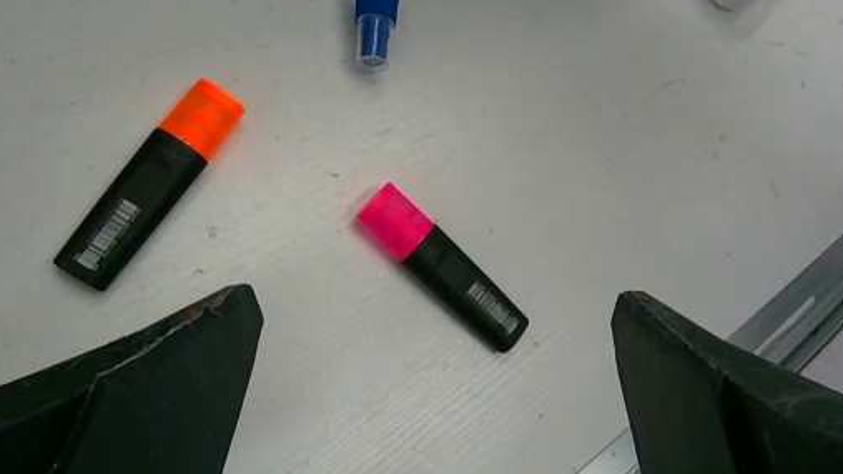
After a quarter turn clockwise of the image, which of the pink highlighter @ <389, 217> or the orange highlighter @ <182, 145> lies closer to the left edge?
the pink highlighter
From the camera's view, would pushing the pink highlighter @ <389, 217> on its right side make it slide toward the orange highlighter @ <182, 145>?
yes
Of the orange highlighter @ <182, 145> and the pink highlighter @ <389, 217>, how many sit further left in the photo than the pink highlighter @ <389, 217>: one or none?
one
